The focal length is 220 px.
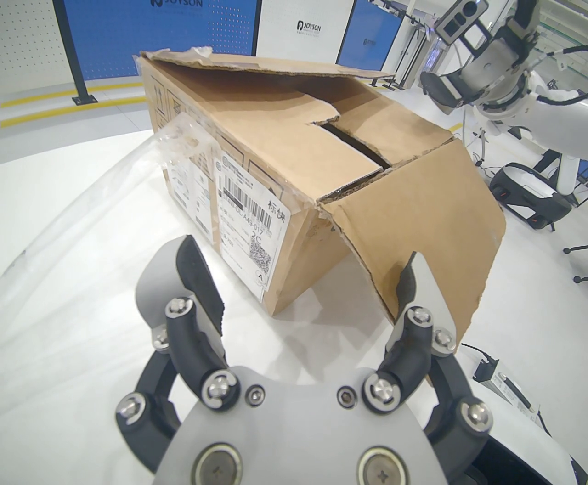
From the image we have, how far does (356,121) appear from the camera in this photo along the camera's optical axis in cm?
28.2

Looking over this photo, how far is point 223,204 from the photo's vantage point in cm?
19.5

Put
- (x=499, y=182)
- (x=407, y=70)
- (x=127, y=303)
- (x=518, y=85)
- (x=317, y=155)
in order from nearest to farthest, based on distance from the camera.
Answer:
(x=317, y=155)
(x=127, y=303)
(x=518, y=85)
(x=499, y=182)
(x=407, y=70)

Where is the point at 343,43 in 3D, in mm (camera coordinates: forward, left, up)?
(2765, -577, 2627)

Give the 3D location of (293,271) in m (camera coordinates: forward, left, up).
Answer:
(0.183, 0.005, -0.024)

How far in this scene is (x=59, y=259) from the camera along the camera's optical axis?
0.219m

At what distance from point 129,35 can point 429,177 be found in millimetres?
2284

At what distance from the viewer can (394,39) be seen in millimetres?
3405

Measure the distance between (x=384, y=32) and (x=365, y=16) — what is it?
0.667m

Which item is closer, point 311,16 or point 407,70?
point 311,16

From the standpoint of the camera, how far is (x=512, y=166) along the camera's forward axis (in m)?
2.053

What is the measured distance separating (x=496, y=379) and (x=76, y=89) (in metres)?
2.962

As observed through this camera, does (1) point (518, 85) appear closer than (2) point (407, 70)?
Yes

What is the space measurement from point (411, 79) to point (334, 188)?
20.757 ft

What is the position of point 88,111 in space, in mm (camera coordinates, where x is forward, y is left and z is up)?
(1391, 1451, 900)

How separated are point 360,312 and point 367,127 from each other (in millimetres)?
232

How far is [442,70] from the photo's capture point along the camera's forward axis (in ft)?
16.622

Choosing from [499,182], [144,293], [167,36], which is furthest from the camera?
[499,182]

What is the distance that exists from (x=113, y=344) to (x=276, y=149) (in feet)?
0.731

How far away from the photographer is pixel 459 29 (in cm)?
26.7

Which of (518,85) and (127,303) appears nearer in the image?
(127,303)

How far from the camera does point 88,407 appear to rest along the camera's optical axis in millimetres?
159

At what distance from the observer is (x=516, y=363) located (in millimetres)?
1052
